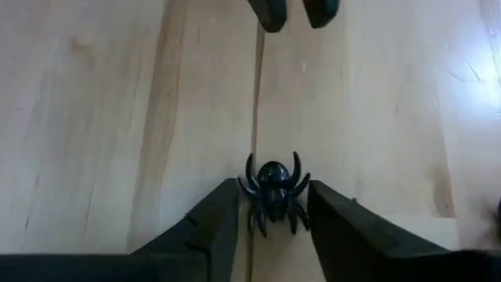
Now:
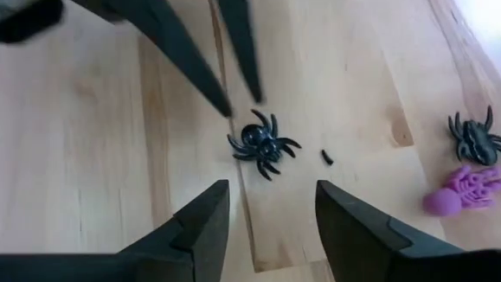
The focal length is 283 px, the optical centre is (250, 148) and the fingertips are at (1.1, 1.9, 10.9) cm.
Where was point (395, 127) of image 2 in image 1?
[438, 194]
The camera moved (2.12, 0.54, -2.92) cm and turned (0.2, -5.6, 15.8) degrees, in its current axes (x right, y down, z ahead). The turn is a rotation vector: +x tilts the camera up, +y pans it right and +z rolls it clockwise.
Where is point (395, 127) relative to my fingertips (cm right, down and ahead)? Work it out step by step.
In image 1: (438, 194)
Lens distortion: small
With the camera's turn undone = (438, 194) rotated by (-0.2, 5.6, -15.8) degrees = (487, 138)
Parallax in x = 487 - 395 = 92 px
Pixels from centre = 487 - 250 = 237 px
Depth = (focal length · move right - pixels from centre · move ahead) / parallax = (283 · 2.12 - 237 · (-2.92)) / 92 = (599.96 - (-692.04)) / 92 = 1292 / 92 = 14.0 cm
Right of the camera = (x - centre x) · depth / focal length = (395 - 250) · 14.0 / 283 = 7.2 cm
Down from the camera = (y - centre y) · depth / focal length = (127 - 148) · 14.0 / 283 = -1.0 cm
Offset = (right, down, depth) - fingertips = (7.2, -1.0, 14.0) - (1.1, 1.9, 10.9) = (6.1, -2.9, 3.1) cm
Is that point where the fingertips would close? no
